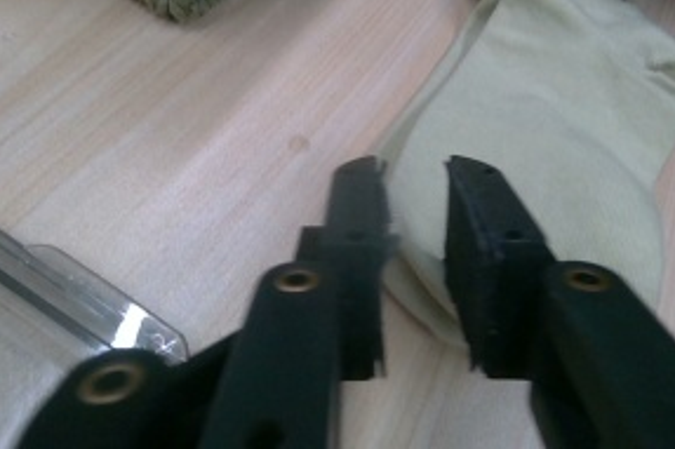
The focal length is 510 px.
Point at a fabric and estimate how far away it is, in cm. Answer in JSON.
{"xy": [563, 95], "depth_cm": 18.2}
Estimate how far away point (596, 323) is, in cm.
6.2
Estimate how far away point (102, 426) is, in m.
0.050
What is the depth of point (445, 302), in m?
0.120
